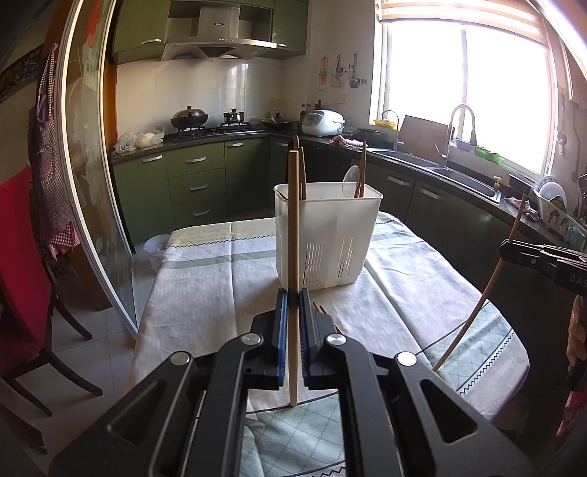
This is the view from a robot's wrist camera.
more remote of the spot at (362,131) and the spot at (216,102): the spot at (216,102)
the spot at (391,328) depth from viewpoint: 290 millimetres
farther from viewpoint the spot at (164,321) vs the spot at (375,165): the spot at (375,165)
depth at the spot at (131,344): 875 millimetres
the spot at (159,97) distance from lens: 1455 millimetres
